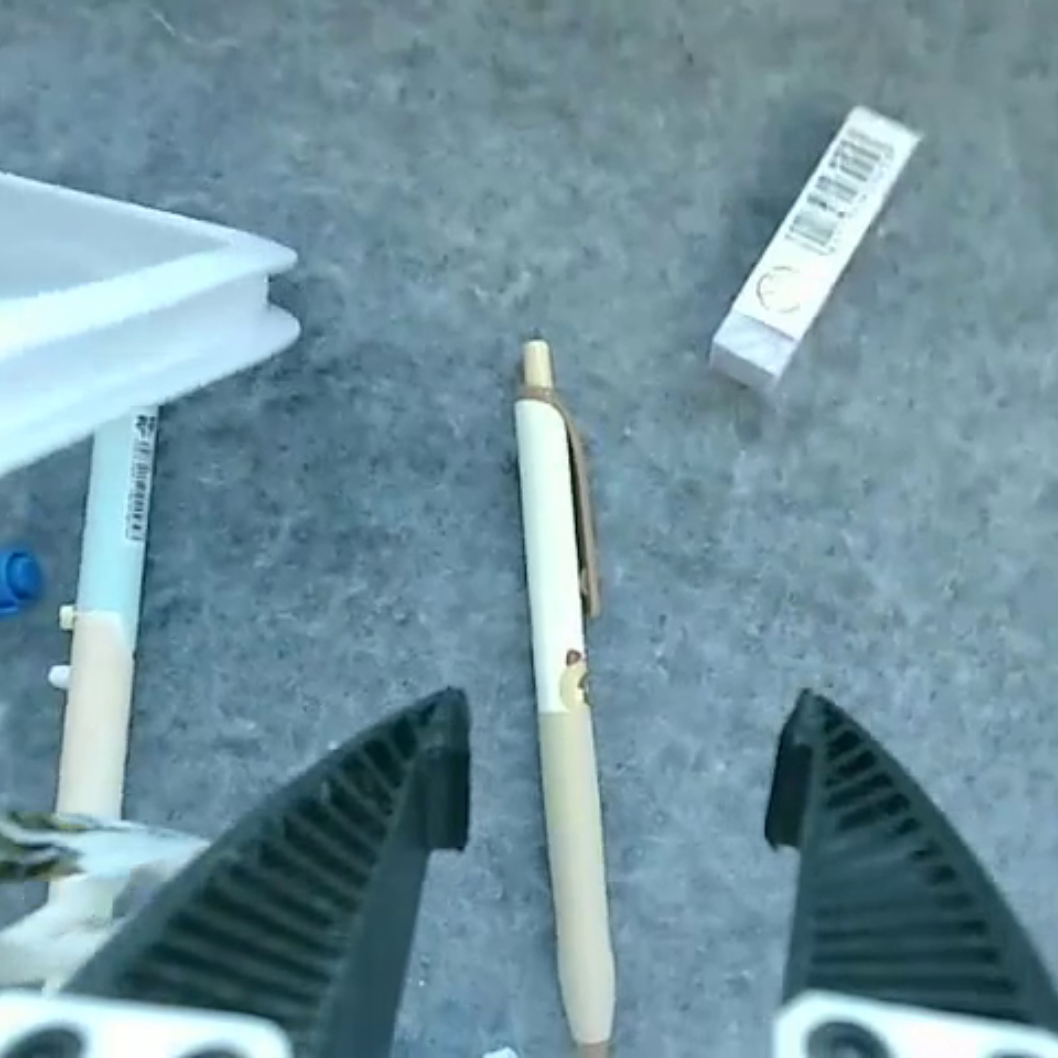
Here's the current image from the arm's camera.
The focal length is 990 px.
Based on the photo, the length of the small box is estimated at 6.0 cm.
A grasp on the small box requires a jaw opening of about 1.5 cm.
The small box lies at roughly 19.8 cm from the camera.
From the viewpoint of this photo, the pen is 19.6 cm away.
